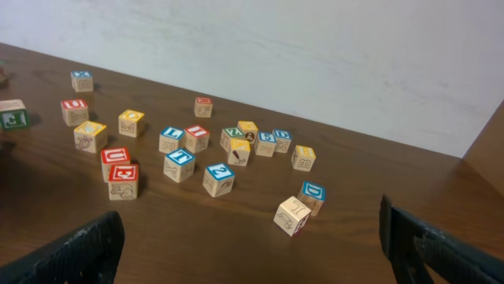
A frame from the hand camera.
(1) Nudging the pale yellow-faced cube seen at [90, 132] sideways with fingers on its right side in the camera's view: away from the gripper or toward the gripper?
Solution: away from the gripper
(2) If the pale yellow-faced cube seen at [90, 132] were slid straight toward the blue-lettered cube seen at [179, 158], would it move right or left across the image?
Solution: right
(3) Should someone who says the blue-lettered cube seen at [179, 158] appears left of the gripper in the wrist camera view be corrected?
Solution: no
